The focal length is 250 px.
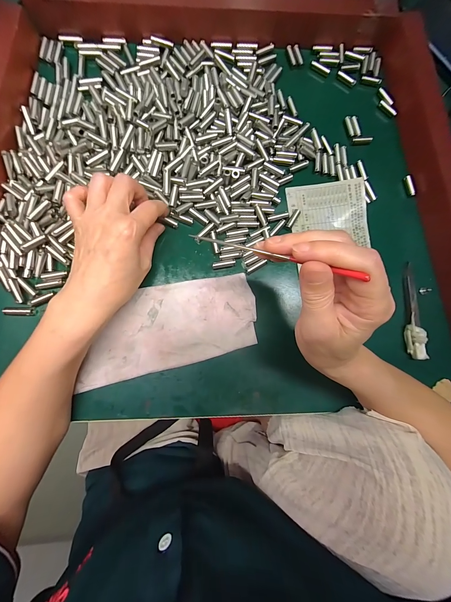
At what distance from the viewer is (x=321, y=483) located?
21.0 cm

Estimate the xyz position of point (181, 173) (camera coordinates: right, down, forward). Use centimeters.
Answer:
(-4.7, -13.7, 27.2)

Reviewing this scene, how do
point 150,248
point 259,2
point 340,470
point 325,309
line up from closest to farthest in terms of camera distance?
point 325,309, point 340,470, point 150,248, point 259,2

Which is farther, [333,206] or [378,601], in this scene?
[333,206]

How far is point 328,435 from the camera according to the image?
0.236 metres

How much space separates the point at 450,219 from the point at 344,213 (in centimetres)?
10.7

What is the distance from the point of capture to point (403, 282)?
0.295 m

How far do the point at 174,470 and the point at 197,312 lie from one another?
231mm

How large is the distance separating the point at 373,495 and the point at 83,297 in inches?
10.36

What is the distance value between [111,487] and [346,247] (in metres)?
0.405

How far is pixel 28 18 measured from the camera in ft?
0.851

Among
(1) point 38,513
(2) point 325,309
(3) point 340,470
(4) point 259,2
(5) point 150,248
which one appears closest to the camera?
(2) point 325,309

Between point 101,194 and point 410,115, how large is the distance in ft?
1.158

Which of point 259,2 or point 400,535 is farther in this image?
point 259,2

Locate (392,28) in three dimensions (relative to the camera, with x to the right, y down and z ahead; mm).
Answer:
(191, -312, 292)

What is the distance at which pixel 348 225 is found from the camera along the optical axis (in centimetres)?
29.4

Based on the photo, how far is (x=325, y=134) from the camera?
0.299m

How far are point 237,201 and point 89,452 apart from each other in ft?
1.487

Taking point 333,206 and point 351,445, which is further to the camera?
point 333,206

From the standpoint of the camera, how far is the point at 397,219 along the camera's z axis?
1.049ft

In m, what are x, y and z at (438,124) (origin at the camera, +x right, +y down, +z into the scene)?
(0.232, -0.192, 0.277)

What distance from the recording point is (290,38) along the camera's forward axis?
0.978 ft

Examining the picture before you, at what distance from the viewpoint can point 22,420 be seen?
201 mm
